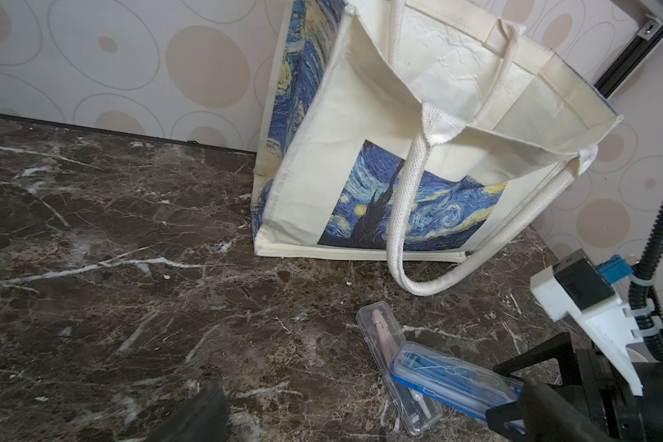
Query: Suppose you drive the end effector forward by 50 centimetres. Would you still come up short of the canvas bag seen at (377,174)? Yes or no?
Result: no
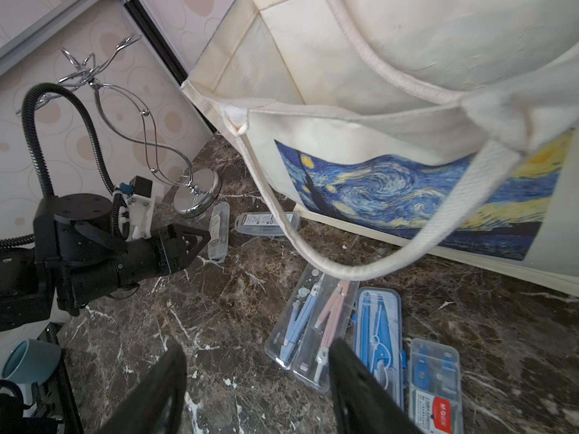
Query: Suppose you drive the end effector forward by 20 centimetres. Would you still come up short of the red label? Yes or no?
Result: no
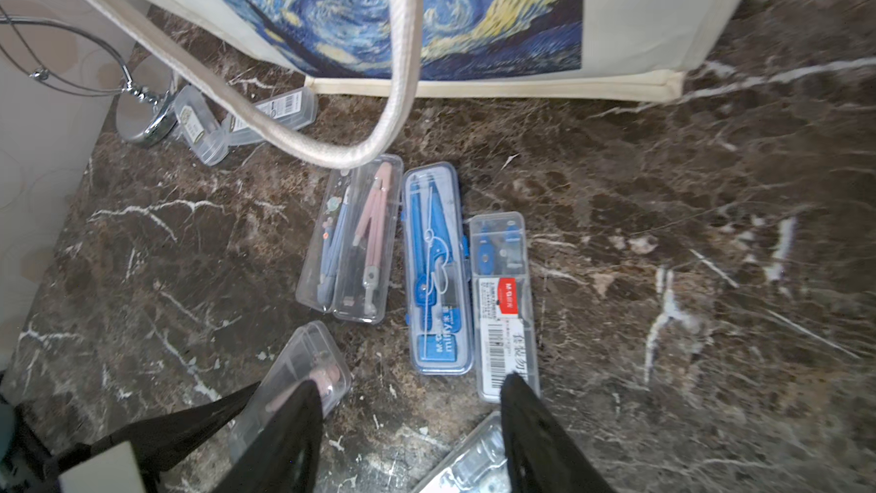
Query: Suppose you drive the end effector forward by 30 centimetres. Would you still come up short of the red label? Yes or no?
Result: no
